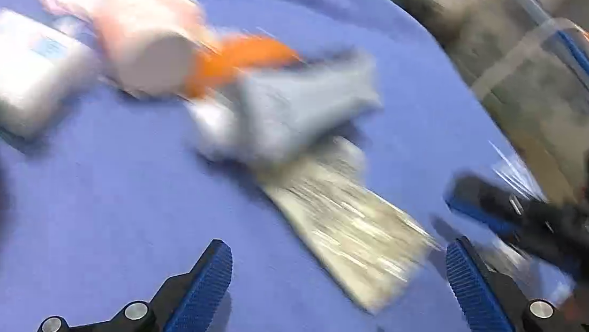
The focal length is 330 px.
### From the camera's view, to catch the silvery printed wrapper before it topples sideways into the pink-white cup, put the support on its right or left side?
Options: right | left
left

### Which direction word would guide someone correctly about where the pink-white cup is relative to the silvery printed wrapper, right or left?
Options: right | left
left

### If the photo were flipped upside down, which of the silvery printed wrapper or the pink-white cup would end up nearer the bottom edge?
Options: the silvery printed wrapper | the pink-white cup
the pink-white cup

